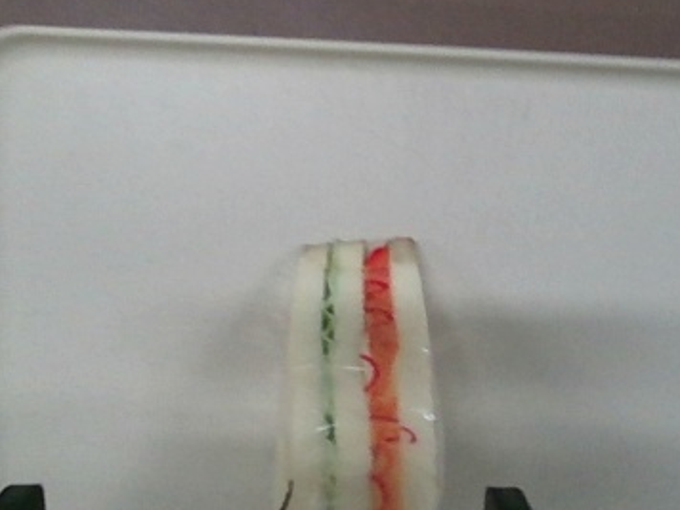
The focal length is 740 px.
Input: Compute the depth of the tray seen at (92, 272) in camera coordinates. I need it in cm. Return JSON.
Output: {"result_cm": 30.7}
Input: Checking: how far is the surface at (575, 18) from the tray seen at (92, 272)? I need it in cm. Return JSON.
Output: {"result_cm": 22.3}
Input: Tell me if the surface at (661, 390) is nearer to the camera than 47 cm. Return JSON.
Output: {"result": true}
Input: Find the depth of the surface at (255, 277). I need it in cm. Return JSON.
Output: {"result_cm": 30.8}
Input: Estimate the true distance between the surface at (661, 342) and the surface at (398, 413). I need it in cm. Return JSON.
Output: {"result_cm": 13.2}
Input: Is the surface at (575, 18) less than 66 cm away from where the picture was taken? Return JSON.
Output: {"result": true}
Input: I want to know how far the surface at (255, 277) is from the surface at (312, 222). I need it in cm. Return JSON.
Output: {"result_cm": 3.3}
Input: From the camera, how far is the surface at (312, 222)? I need it in cm. Return JSON.
Output: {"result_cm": 30.6}
